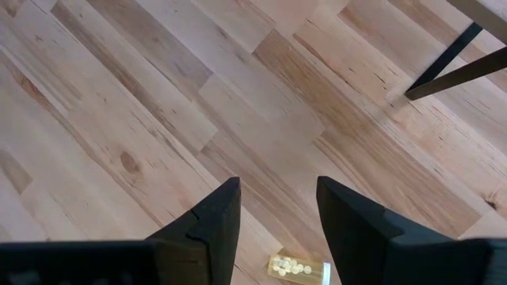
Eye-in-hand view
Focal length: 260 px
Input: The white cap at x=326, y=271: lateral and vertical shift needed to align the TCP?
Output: right: 6.3 centimeters, down: 17.3 centimeters
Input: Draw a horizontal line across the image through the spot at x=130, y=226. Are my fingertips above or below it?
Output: above
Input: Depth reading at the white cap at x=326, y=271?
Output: 27.8 centimeters
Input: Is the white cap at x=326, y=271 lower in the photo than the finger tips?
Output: yes
